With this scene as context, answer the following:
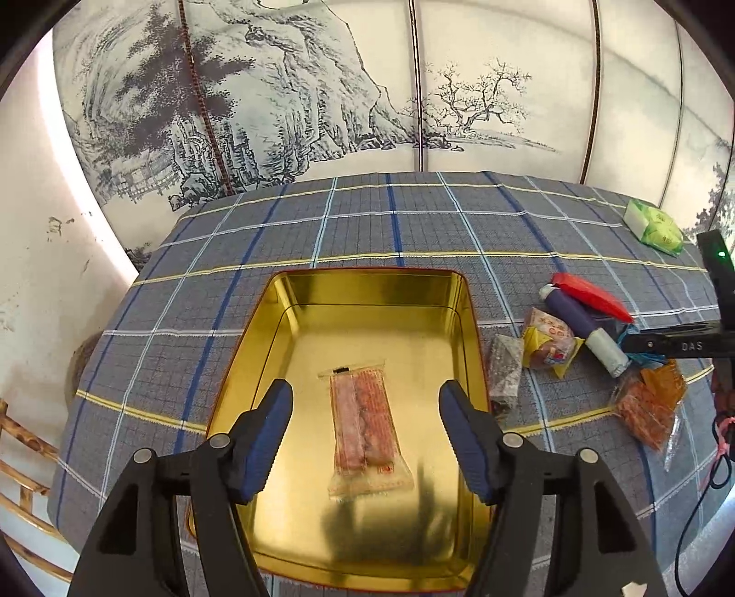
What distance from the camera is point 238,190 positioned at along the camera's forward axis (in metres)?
0.632

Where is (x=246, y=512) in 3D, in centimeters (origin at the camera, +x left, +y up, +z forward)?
(8.8, -14.8, 15.6)

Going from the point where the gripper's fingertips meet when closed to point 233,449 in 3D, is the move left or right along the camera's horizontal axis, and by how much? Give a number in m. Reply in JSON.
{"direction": "left", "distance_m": 0.039}

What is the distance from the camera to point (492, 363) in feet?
0.616

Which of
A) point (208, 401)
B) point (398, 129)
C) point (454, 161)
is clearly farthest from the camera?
point (454, 161)

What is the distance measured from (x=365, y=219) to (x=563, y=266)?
0.285m

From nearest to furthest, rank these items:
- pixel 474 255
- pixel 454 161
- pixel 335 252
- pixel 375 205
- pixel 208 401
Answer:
pixel 208 401 → pixel 474 255 → pixel 335 252 → pixel 375 205 → pixel 454 161

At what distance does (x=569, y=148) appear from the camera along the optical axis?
1.697 ft

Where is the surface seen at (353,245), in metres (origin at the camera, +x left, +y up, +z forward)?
(0.015, 0.085, 0.355)

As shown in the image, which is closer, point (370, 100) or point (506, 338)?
point (506, 338)

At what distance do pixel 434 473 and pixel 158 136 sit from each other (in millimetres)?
847

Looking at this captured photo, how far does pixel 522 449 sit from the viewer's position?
66mm

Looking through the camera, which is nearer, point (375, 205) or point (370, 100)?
point (375, 205)

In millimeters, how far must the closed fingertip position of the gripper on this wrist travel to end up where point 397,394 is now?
96

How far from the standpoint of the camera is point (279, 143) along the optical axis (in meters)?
0.559

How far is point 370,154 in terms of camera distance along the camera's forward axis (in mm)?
601

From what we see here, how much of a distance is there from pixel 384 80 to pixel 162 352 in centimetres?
65.1

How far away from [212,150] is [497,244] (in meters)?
0.657

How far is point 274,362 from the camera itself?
0.801 feet

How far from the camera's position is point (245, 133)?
52.4 cm

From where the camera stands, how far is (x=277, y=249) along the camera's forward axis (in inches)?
14.49

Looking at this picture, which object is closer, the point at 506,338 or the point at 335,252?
the point at 506,338

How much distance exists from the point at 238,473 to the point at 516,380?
18.0 cm

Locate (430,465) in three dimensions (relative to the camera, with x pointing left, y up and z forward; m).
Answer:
(-0.046, -0.109, 0.176)

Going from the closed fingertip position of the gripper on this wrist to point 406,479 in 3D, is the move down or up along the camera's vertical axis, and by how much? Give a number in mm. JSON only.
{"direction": "down", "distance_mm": 81}

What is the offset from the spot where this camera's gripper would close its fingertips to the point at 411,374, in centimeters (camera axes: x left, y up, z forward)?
(-3.8, -1.7, 9.8)

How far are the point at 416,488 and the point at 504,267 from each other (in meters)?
0.257
